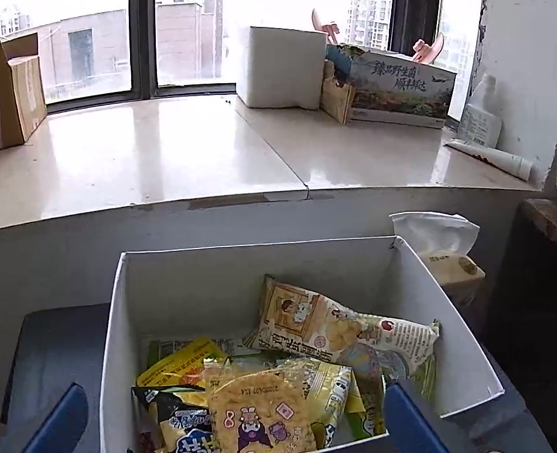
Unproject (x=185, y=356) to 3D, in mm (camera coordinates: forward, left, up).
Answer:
(317, 88, -122)

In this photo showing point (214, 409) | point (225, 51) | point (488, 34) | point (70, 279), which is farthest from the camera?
point (225, 51)

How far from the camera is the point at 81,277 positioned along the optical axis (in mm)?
377

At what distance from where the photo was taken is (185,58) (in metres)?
0.810

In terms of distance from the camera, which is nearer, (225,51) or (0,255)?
(0,255)

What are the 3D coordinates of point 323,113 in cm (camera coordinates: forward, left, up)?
(75.7, -10.1, 24.8)

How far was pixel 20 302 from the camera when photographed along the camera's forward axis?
1.174 ft

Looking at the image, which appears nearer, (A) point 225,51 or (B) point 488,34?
(B) point 488,34

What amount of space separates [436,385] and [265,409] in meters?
0.175

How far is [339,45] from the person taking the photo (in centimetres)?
68.0

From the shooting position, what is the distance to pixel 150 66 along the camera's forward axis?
760mm

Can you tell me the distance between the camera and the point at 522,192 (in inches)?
22.72

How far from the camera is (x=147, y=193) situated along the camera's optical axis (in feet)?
1.260

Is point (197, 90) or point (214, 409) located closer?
point (214, 409)

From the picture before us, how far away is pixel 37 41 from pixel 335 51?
0.660 metres

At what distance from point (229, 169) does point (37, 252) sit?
0.838ft

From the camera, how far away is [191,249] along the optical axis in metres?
0.320

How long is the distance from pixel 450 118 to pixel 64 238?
2.955 feet

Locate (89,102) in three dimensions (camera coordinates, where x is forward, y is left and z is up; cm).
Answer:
(74.7, 43.9, 31.5)

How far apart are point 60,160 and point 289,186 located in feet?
1.122

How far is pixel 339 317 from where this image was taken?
315mm

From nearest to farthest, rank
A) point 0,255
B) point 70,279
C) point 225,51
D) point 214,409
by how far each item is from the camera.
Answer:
point 214,409, point 0,255, point 70,279, point 225,51

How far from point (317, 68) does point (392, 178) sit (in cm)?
35.3
